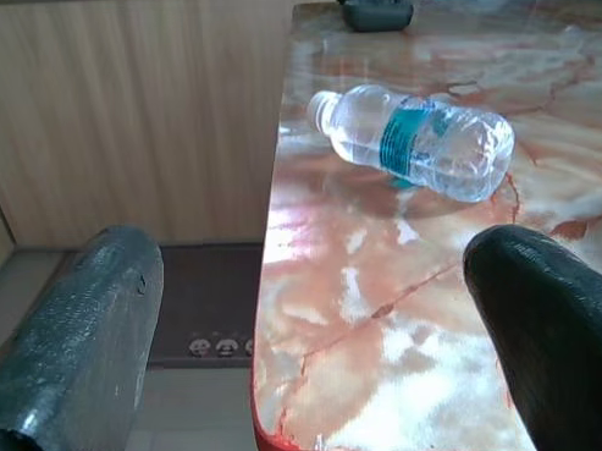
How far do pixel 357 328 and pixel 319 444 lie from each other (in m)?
0.060

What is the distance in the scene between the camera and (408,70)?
0.533 metres

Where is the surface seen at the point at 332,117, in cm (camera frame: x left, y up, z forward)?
(-2.1, 7.3, 34.1)

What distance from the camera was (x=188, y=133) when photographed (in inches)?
49.12

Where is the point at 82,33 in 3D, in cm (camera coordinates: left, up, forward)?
(50.0, 43.7, 111.1)

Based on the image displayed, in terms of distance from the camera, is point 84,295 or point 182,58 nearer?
point 84,295

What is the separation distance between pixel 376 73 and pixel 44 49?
3.087ft

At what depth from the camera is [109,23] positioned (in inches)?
43.31

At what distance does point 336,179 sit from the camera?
1.114ft

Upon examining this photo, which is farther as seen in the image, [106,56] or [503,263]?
[106,56]

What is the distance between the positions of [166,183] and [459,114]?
44.38 inches

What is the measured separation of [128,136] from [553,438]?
50.89 inches

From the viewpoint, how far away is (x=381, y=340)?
21.4cm

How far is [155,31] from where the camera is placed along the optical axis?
1.110 m

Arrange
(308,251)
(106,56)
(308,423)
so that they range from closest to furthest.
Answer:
(308,423) < (308,251) < (106,56)

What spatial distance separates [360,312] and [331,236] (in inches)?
2.49

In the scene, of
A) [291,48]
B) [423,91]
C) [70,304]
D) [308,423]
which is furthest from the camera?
[291,48]

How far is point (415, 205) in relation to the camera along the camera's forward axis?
0.309 m

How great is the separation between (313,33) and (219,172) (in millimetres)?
680

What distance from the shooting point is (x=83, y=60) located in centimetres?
114.3

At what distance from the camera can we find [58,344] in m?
0.061

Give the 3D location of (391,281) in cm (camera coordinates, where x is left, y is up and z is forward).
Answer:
(-4.4, -2.8, 24.7)

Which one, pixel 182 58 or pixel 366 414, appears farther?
pixel 182 58
